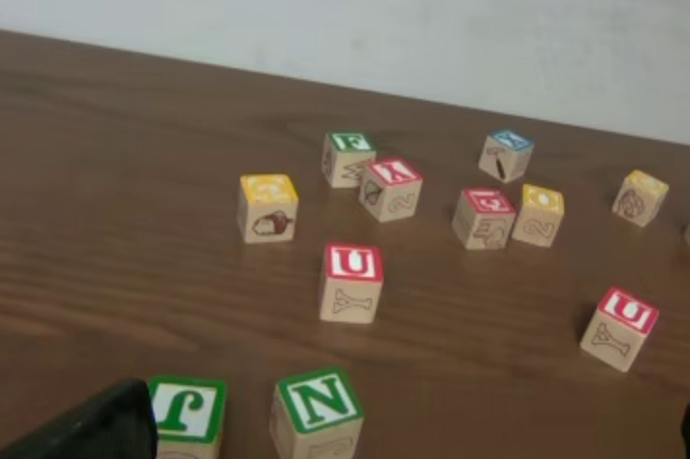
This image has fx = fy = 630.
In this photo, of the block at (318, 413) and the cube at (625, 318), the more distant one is the cube.
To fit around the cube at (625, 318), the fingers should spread 2.8 cm.
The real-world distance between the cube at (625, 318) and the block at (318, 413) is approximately 18.4 cm.
